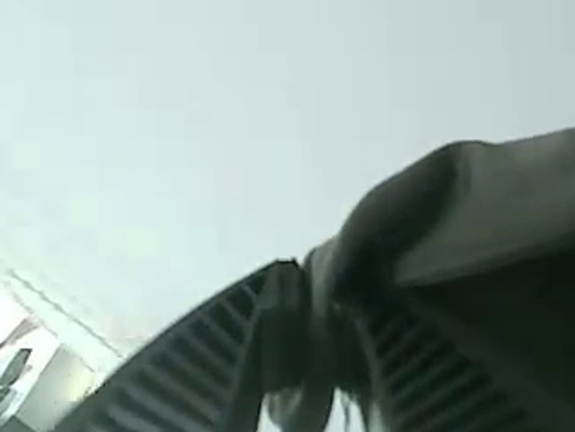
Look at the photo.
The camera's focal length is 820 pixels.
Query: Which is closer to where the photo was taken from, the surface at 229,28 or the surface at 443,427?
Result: The surface at 443,427 is nearer the lens.
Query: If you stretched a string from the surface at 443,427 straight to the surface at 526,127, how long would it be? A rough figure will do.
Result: About 494 mm apart.
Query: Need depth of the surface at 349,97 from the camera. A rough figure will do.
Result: It's roughly 568 mm from the lens.
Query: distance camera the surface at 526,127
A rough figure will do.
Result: The surface at 526,127 sits about 558 mm away.
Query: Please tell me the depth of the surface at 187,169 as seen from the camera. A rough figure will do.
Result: 608 mm from the camera.
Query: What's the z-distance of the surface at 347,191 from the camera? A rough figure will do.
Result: The camera is 596 mm from the surface at 347,191.
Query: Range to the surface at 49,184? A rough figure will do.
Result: 627 mm, roughly.
